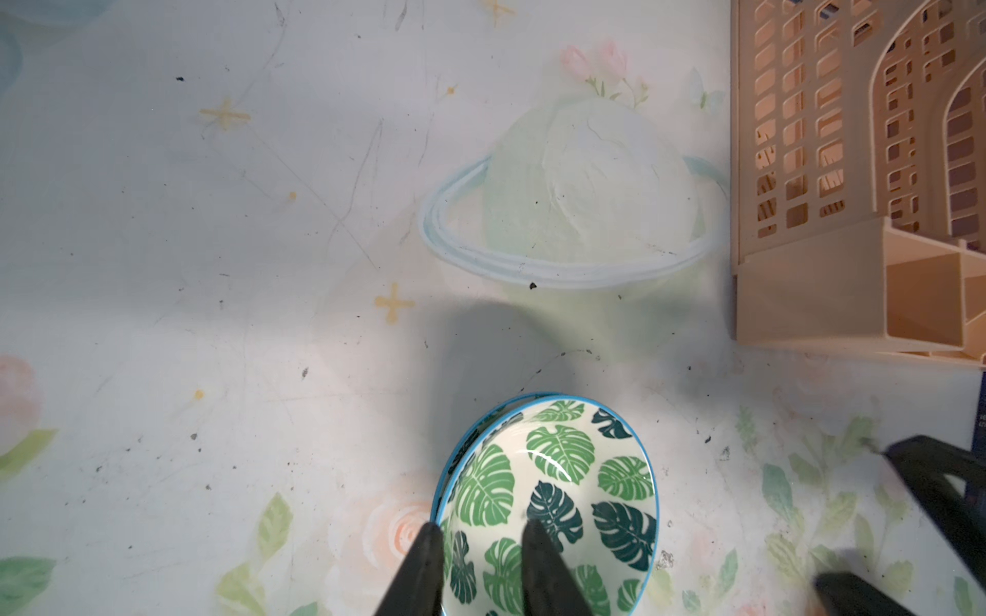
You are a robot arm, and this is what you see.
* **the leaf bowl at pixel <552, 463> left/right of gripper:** right
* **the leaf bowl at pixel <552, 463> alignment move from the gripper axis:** right: 4.3 cm, down: 8.0 cm
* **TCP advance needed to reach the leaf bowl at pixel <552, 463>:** 9.2 cm
